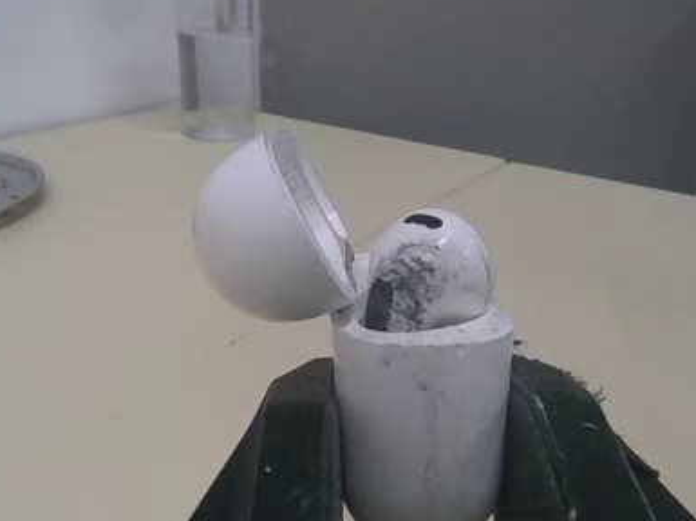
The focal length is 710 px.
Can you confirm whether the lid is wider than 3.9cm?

nope

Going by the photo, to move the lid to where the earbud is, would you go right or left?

right

